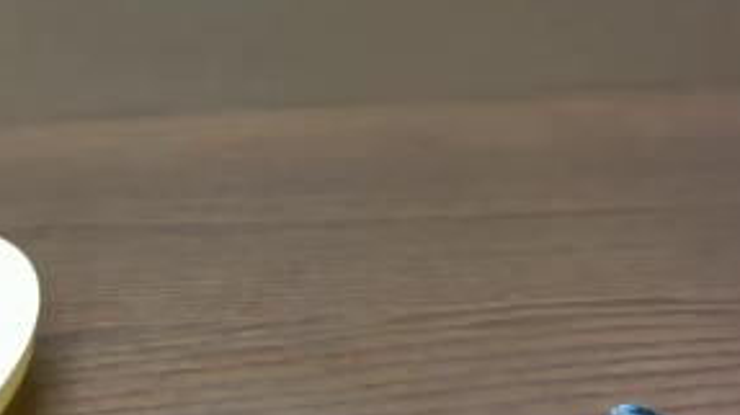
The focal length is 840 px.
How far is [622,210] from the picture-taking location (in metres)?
0.507

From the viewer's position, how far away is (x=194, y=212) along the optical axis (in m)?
0.490

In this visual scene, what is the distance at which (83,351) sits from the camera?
37.7 cm

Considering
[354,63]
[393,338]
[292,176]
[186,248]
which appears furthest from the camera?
[354,63]

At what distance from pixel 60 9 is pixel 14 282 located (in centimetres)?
28.0

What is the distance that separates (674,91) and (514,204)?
0.218 metres

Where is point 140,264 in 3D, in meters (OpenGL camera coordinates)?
(-0.123, -0.031, -0.440)

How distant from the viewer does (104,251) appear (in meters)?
0.451

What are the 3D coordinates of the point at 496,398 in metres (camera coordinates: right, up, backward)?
(0.049, -0.078, -0.369)

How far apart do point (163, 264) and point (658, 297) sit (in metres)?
0.243

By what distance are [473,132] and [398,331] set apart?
223 millimetres

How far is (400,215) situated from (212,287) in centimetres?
12.4

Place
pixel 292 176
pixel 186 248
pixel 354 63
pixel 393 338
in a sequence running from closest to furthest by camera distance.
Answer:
1. pixel 393 338
2. pixel 186 248
3. pixel 292 176
4. pixel 354 63

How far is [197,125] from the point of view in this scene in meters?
0.596

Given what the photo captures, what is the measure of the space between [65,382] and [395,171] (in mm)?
255

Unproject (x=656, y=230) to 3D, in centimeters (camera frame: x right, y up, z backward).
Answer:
(14.8, -1.1, -48.8)

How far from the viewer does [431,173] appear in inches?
21.15

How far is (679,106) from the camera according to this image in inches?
24.98

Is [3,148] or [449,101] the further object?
[449,101]

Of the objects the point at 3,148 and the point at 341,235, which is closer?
the point at 341,235

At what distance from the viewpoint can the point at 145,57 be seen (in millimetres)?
587

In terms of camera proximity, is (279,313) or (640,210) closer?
(279,313)

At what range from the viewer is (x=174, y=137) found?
0.574 m
